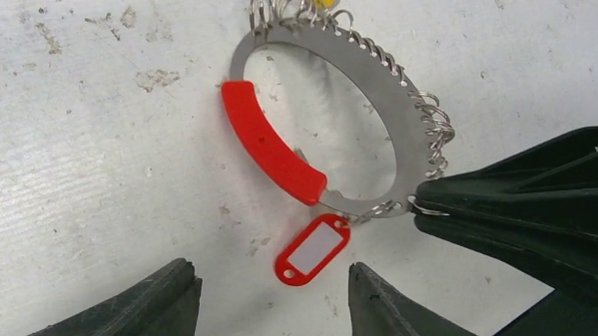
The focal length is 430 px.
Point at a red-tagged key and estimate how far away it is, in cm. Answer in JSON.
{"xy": [317, 243], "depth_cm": 23.7}
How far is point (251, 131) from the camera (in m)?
0.211
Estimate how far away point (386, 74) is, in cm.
21.9
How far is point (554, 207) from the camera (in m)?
0.147
